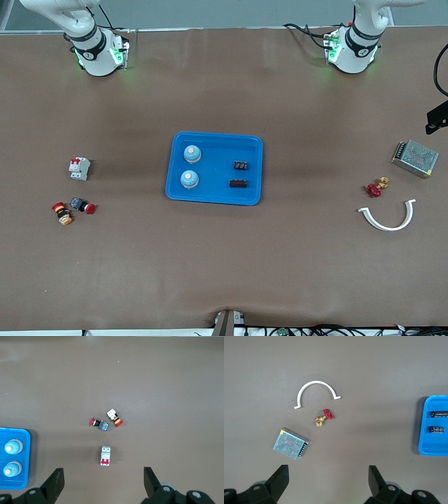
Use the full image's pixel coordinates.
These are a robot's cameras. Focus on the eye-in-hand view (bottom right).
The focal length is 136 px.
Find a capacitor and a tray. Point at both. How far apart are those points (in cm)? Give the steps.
Capacitor: at (437, 428), depth ≈ 57.7 cm
Tray: at (423, 426), depth ≈ 57.3 cm
Difference in the image plane ≈ 6.0 cm
Depth difference = 57.7 − 57.3 = 0.4 cm
Straight-line distance = √(difference in the image plane² + depth difference²) = √(6.0² + 0.4²) = 6.0 cm
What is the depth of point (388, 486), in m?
0.108
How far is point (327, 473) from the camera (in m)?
0.650
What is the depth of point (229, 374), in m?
0.567
